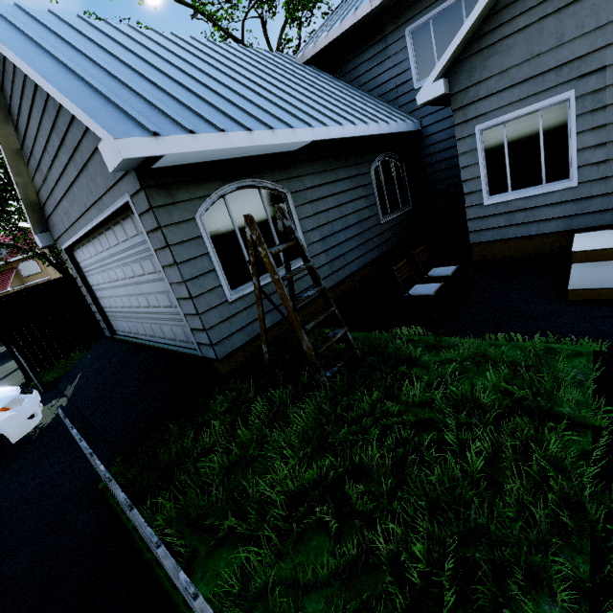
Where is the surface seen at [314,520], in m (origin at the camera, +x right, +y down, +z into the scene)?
(0.06, 1.64, 2.34)

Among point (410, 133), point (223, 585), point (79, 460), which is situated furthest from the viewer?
point (410, 133)

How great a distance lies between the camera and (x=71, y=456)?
14.4 feet

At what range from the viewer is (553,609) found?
155 cm

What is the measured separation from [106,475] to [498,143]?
704 centimetres

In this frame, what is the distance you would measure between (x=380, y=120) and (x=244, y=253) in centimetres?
511

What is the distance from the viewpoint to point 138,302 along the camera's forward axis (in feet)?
20.1

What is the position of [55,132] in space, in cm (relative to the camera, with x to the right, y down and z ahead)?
(-401, -277, 488)

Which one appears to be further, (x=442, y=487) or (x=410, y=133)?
(x=410, y=133)

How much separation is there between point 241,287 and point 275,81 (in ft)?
16.8

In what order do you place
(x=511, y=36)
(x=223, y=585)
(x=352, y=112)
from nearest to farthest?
(x=223, y=585) < (x=511, y=36) < (x=352, y=112)

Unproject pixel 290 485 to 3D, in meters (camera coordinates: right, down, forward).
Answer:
(-0.13, 1.51, 2.59)

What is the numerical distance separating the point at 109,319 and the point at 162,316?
370cm

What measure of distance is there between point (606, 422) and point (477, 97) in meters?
5.46

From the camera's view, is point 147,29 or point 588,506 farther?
point 147,29

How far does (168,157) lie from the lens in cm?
369

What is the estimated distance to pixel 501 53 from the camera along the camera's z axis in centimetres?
489

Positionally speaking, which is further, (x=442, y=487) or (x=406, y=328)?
(x=406, y=328)

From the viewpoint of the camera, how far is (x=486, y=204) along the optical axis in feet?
19.3

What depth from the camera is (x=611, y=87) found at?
4344mm

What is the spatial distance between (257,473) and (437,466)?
1678 millimetres

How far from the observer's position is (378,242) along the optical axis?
788 cm

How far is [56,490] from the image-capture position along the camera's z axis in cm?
375
